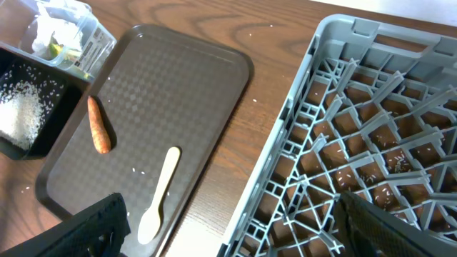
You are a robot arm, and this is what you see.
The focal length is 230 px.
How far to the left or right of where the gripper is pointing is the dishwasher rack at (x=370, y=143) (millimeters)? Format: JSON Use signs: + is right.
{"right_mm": 204}
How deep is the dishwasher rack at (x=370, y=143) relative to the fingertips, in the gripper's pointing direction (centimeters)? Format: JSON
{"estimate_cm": 21.8}
